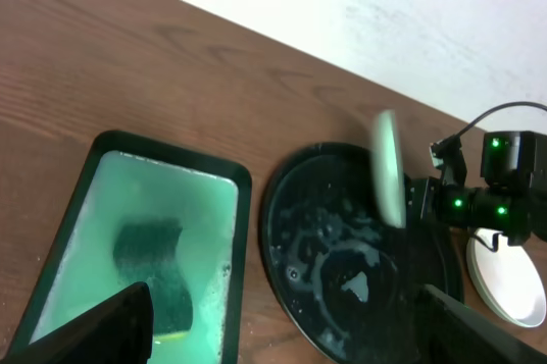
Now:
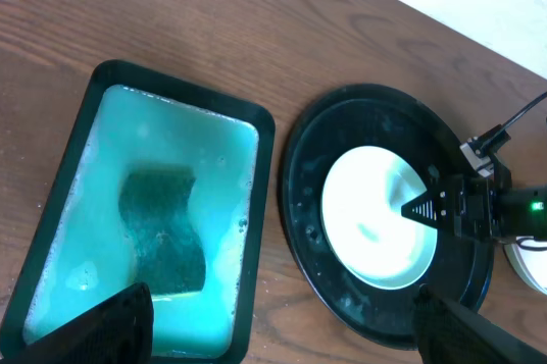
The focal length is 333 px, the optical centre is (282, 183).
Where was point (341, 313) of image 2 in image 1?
[324, 348]
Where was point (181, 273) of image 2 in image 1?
[170, 314]
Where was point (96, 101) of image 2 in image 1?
[94, 165]
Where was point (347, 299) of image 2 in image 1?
[328, 335]
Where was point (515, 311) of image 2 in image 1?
hidden
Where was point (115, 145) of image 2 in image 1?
[110, 202]
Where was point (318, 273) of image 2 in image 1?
[300, 310]
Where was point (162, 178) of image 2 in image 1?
[152, 230]
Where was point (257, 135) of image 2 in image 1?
[237, 189]
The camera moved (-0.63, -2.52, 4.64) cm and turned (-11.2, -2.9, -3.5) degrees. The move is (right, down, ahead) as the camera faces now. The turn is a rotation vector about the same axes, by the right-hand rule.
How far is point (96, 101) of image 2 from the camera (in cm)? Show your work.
Match in image 1: (94, 165)
Lens distortion: small
Corrected for the turn = (94, 165) rotated by (11.2, 2.9, 3.5) degrees = (113, 88)
Disparity in x = 113 - 96 = 17 px
Pixels from centre = 113 - 282 = -169 px
Depth = (focal length * move right - pixels from centre * move ahead) / disparity = (333 * (-0.63) - (-169) * 4.64) / 17 = (-209.79 - (-784.16)) / 17 = 574.37 / 17 = 33.8 cm
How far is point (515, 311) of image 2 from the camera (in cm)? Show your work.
Match in image 1: hidden, so can't triangulate
Depth ~ 50.7 cm
